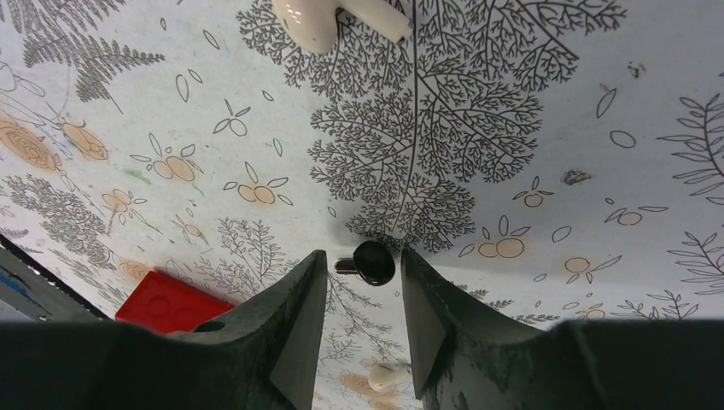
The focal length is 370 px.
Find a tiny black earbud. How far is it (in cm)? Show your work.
Position in the image: (370, 264)
Edges: (361, 278), (374, 241)
Size in pixels = sqrt((374 - 361)^2 + (278 - 241)^2) = 39 px
Physical size ≈ 1.6 cm
Depth = focal length * physical size / size in pixels = 370 * 1.6 / 39 = 15.2 cm
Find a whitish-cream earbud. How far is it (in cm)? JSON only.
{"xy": [383, 377], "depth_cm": 23.3}
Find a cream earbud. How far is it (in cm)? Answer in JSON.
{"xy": [307, 19], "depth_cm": 8.3}
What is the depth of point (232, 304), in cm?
23.5
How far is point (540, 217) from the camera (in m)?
0.120
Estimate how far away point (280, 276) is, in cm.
19.2
